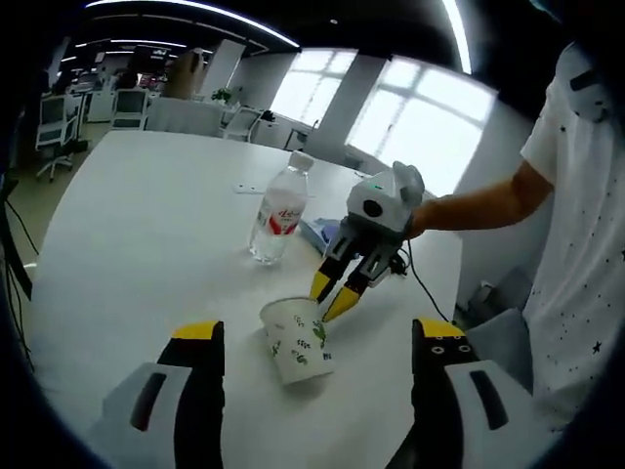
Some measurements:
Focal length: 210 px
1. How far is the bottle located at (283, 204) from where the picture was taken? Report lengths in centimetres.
~26.3 centimetres
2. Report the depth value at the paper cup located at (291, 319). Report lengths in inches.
~7.0 inches
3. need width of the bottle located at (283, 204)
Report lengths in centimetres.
~5.7 centimetres
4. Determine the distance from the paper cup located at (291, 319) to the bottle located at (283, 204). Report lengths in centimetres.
~14.7 centimetres
